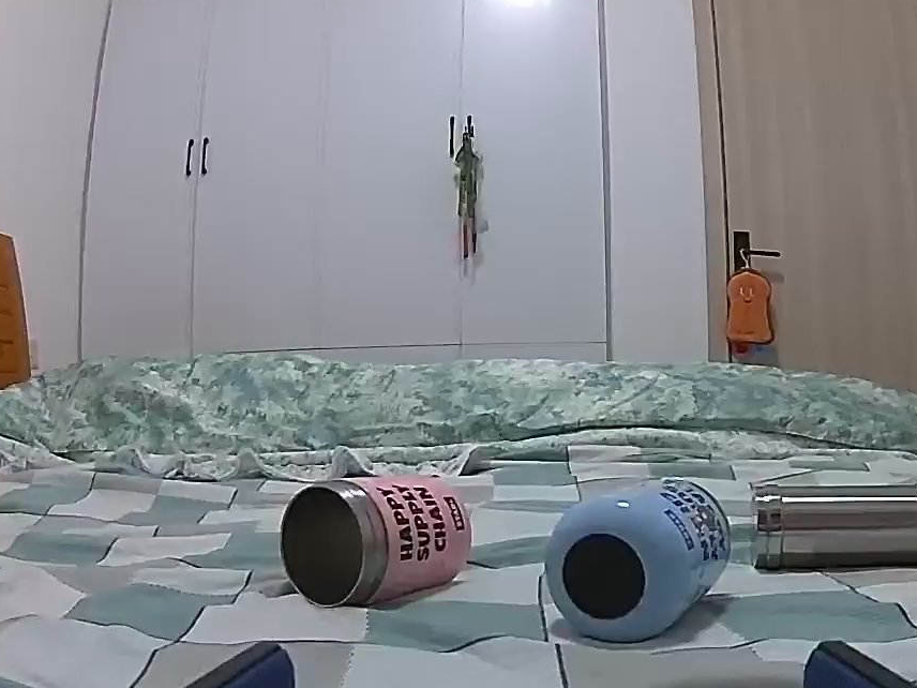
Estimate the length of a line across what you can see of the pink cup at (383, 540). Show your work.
True size ~ 12.6 cm
Opposite edges: (281, 544), (470, 537)
Apparent size = sqrt((470 - 281)**2 + (544 - 537)**2) = 189 px
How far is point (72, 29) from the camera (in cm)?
203.1
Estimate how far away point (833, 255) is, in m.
2.356
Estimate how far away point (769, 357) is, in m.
2.368
